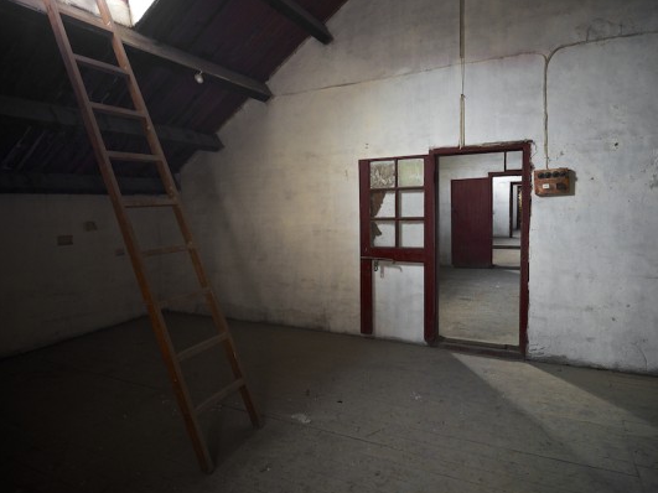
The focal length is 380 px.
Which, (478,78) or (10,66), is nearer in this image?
(10,66)

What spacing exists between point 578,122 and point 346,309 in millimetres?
3014

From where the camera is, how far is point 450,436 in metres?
2.62

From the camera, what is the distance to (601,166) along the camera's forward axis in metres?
3.39

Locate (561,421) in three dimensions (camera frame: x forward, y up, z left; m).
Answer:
(2.76, -1.25, -1.67)

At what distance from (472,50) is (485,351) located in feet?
9.97

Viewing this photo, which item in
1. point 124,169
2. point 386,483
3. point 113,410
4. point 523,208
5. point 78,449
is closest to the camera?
point 386,483

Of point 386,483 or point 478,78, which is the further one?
point 478,78

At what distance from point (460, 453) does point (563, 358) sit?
6.18ft

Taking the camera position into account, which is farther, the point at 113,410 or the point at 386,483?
the point at 113,410

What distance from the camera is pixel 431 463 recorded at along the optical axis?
2356 mm

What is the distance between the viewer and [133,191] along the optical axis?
5332 millimetres

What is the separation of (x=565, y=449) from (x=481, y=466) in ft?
2.00

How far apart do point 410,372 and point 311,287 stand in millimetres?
1697

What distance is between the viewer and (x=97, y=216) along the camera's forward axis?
5.09 meters

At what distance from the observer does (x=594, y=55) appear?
332cm

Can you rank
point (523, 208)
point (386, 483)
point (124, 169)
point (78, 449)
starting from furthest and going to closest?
point (124, 169) > point (523, 208) > point (78, 449) > point (386, 483)

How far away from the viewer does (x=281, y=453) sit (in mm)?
2493

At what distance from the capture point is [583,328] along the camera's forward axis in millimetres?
3576

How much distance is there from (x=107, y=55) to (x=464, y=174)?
7.39 m

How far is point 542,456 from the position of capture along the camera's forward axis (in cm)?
239

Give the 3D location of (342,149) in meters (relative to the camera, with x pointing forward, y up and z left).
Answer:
(4.43, 1.13, -0.16)

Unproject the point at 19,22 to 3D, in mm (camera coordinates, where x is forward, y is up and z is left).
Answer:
(2784, 1637, 2266)
